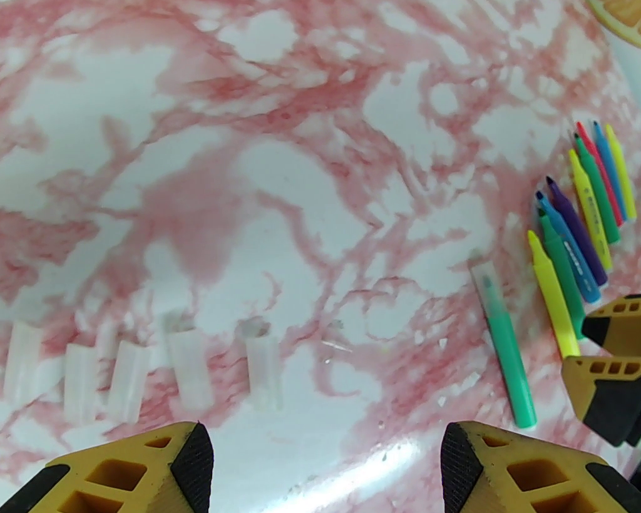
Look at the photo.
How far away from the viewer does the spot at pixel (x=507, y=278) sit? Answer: approximately 281 millimetres
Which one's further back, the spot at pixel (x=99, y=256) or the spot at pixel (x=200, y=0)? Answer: the spot at pixel (x=200, y=0)
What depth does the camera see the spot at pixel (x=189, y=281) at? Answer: approximately 194 millimetres
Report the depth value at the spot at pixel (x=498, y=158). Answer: approximately 296 millimetres
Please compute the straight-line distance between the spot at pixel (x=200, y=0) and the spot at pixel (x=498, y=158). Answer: approximately 238 millimetres
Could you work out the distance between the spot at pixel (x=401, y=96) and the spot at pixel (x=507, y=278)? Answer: approximately 147 millimetres
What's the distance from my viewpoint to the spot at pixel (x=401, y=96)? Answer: approximately 264 millimetres
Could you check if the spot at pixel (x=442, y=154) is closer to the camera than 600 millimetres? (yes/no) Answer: yes
